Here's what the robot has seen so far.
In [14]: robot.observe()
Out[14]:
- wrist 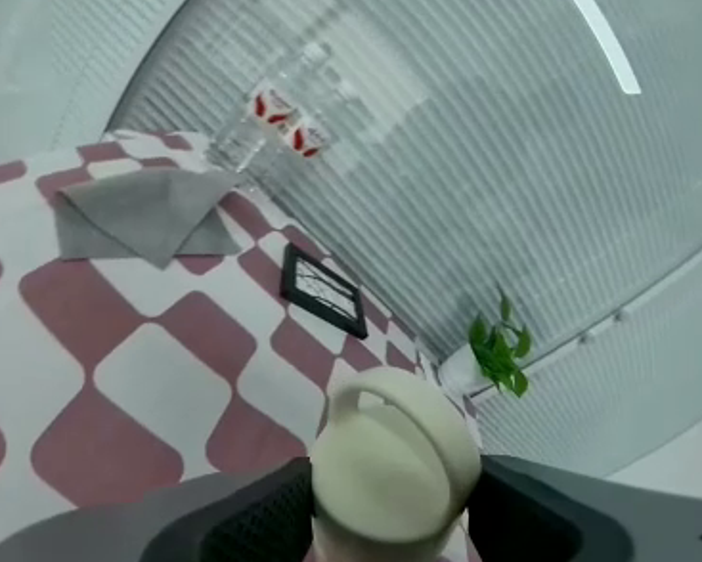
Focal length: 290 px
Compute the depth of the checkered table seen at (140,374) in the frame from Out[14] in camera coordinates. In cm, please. 18.1
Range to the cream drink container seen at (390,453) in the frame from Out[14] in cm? 7.8
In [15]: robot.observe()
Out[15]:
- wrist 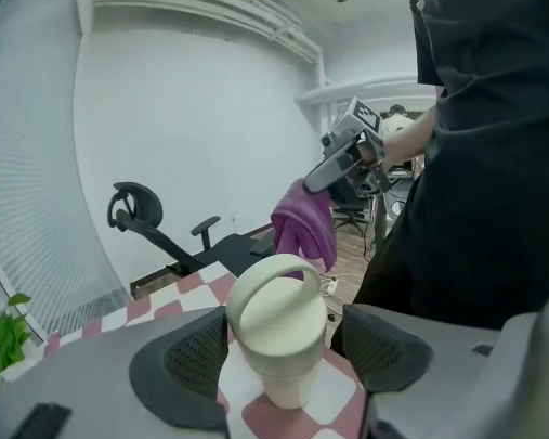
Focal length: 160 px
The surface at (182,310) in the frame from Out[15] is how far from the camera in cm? 29.3
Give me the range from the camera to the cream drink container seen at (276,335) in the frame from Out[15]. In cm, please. 7.6
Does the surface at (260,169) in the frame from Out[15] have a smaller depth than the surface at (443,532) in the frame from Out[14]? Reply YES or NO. NO
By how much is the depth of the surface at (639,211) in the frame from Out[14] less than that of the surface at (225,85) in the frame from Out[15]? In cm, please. 110.2
